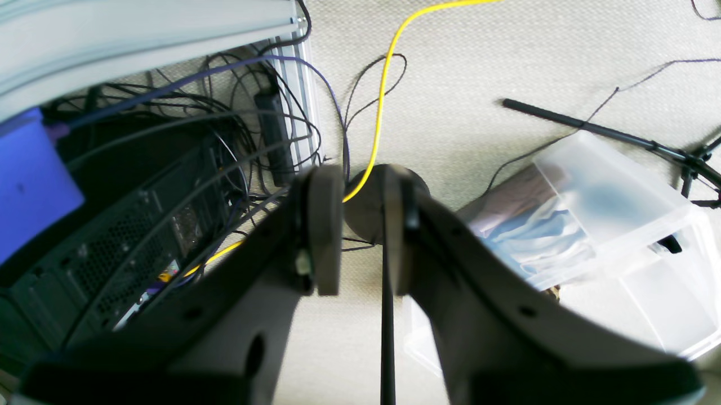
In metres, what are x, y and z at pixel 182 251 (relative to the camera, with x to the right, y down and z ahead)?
(-0.330, 0.089, 0.570)

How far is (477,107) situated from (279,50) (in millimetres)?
384

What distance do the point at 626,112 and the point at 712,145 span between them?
0.191 meters

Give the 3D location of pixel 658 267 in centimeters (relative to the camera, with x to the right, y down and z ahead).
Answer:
(63.8, 13.8, 65.3)

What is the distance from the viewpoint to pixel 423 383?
1.040m

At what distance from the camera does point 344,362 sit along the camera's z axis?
110.1cm

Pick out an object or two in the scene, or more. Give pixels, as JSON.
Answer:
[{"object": "clear plastic bin", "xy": [608, 225]}, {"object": "yellow cable", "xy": [384, 73]}]

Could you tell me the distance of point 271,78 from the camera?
599mm

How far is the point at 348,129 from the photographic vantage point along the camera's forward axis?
25.32 inches

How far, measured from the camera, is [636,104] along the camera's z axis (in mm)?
572

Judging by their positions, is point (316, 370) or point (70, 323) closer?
point (70, 323)

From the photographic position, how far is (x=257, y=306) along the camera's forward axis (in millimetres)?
69

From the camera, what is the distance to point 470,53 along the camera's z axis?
0.545m

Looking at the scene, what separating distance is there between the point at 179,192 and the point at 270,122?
0.221 metres

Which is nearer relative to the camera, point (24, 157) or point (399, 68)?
point (24, 157)

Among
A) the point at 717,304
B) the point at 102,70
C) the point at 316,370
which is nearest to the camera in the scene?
the point at 102,70

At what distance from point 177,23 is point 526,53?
0.546m

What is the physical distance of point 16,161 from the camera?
0.363 feet
